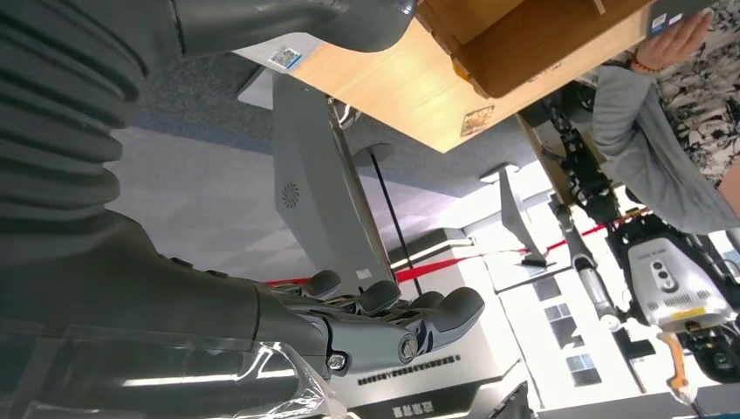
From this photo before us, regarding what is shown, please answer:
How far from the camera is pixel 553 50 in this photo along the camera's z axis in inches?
11.36

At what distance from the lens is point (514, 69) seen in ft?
1.002
